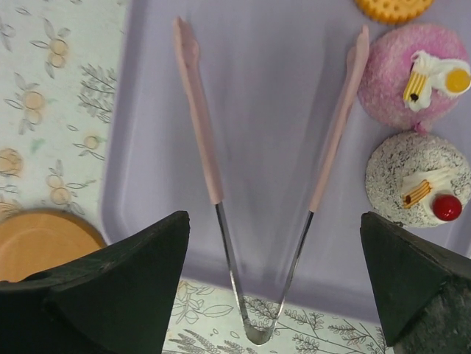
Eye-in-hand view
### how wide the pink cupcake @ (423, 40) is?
0.049 meters

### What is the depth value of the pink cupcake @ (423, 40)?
0.151 meters

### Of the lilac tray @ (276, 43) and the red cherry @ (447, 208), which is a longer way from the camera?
the lilac tray

